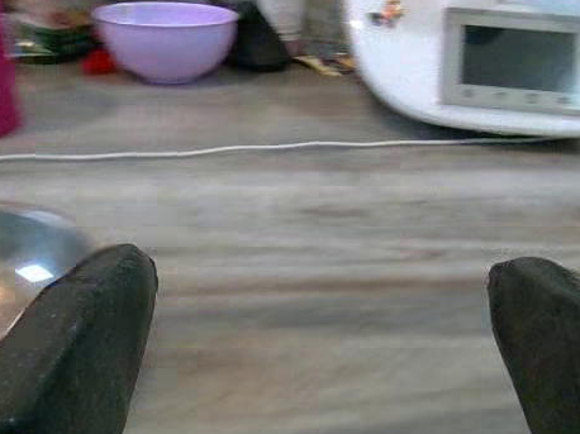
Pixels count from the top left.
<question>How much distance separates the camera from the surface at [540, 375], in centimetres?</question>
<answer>Depth: 8.3 centimetres.</answer>
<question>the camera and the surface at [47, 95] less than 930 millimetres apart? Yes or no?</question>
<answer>Yes.</answer>
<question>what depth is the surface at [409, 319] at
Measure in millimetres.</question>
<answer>I'd say 234 millimetres.</answer>
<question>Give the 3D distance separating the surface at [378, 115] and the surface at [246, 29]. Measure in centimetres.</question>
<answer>Somewhere around 19.1 centimetres.</answer>
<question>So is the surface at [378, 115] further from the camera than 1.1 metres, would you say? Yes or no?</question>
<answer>No.</answer>
